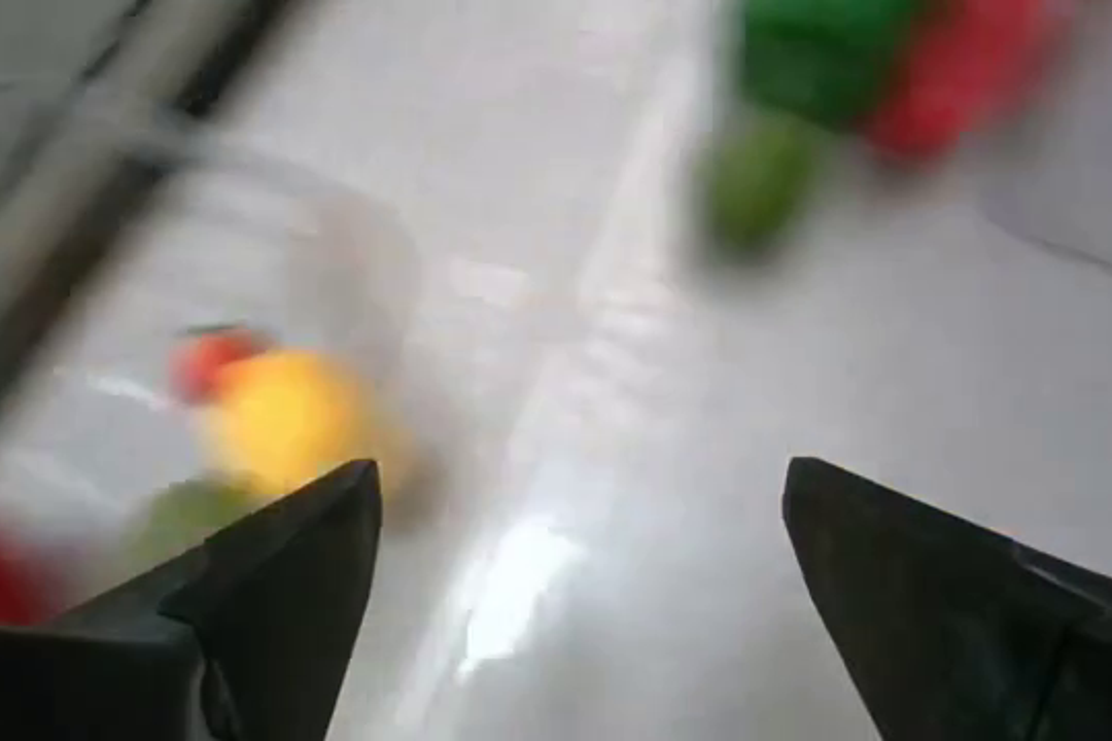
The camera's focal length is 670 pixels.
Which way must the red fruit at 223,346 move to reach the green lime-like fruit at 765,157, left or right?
right
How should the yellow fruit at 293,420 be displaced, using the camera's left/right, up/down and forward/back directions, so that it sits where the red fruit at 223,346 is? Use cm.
left by 4.4, up by 2.6 and forward by 4.6
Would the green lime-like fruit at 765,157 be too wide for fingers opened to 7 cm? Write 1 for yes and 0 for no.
0
